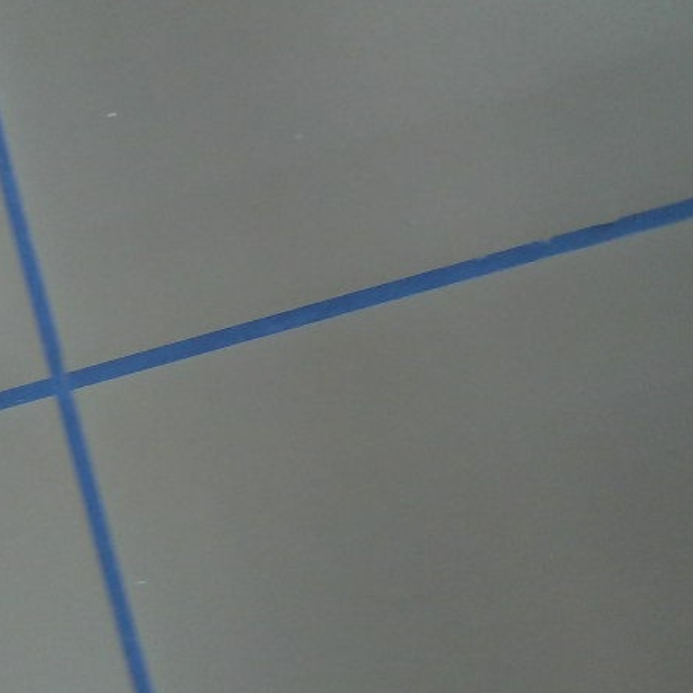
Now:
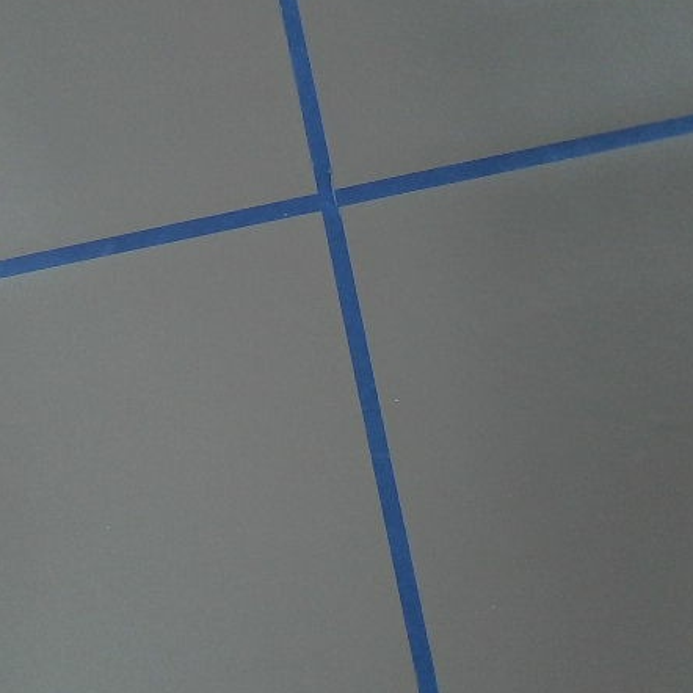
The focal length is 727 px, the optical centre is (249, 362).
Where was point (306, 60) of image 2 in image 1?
[33, 245]
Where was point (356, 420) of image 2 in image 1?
[98, 604]
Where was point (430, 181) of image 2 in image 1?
[156, 359]
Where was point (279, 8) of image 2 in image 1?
[6, 196]
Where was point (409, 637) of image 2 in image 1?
out of view
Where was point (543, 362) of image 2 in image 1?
[273, 538]
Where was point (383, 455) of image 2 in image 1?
[125, 638]
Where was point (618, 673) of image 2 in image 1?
out of view
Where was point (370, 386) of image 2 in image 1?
[109, 569]
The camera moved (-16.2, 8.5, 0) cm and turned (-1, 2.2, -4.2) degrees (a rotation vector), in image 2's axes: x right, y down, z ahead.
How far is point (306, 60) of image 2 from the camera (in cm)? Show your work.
In image 1: (33, 245)
Lens distortion: small
Corrected for the turn = (33, 245) rotated by (1, -2.2, 4.2) degrees = (11, 214)
Parallax in x = 11 - 306 = -295 px
Pixels from centre = 11 - 249 = -238 px
Depth = (focal length · move right - pixels from centre · move ahead) / parallax = (727 · (-16.2) - (-238) · 0) / (-295) = (-11777.4 - 0) / (-295) = -11777.4 / (-295) = 39.9 cm
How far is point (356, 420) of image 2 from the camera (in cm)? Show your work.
In image 1: (98, 604)
Lens distortion: small
Corrected for the turn = (98, 604) rotated by (1, -2.2, 4.2) degrees = (53, 579)
Parallax in x = 53 - 356 = -303 px
Pixels from centre = 53 - 249 = -196 px
Depth = (focal length · move right - pixels from centre · move ahead) / parallax = (727 · (-16.2) - (-196) · 0) / (-303) = (-11777.4 - 0) / (-303) = -11777.4 / (-303) = 38.9 cm
